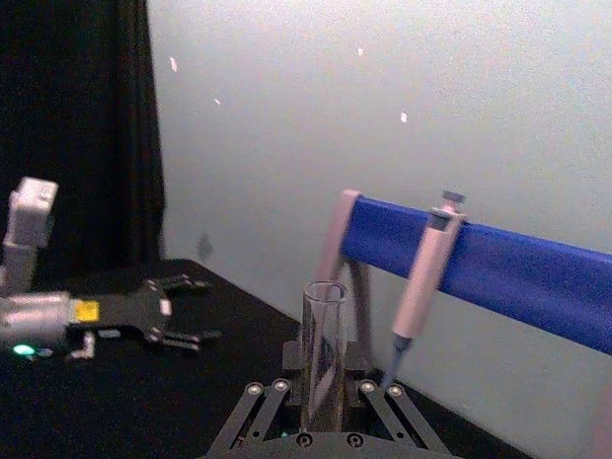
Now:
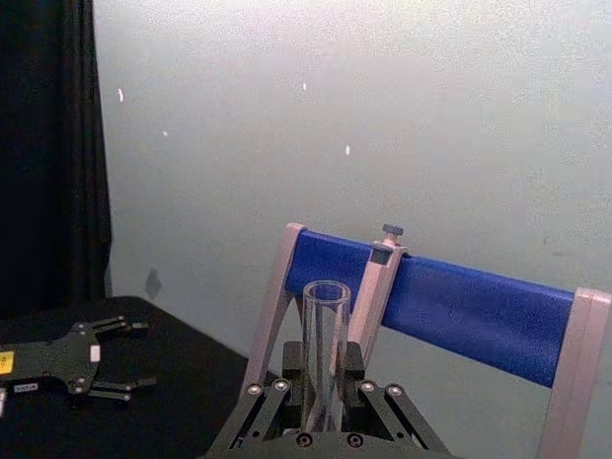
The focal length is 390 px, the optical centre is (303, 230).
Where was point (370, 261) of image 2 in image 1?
[428, 227]
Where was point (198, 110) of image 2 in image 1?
[251, 77]
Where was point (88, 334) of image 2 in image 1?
[158, 289]
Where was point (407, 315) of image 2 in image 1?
[464, 281]
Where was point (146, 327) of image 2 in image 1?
[208, 285]
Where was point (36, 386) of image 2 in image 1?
[117, 332]
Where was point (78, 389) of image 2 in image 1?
[153, 337]
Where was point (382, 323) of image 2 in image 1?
[438, 288]
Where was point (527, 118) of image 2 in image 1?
[603, 81]
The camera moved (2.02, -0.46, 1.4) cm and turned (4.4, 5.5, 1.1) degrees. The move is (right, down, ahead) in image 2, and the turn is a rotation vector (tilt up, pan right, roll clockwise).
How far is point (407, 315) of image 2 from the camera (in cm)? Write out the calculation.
Match in image 1: (464, 281)
Lens distortion: small
With the camera's turn undone = (464, 281) rotated by (-4.4, -5.5, -1.1) degrees = (425, 307)
Parallax in x = 425 - 407 = 18 px
Pixels from centre = 425 - 303 = 122 px
Depth = (focal length × move right - pixels from centre × move ahead) / parallax = (390 × 2.02 - 122 × 1.4) / 18 = (787.8 - 170.8) / 18 = 617 / 18 = 34.3 cm
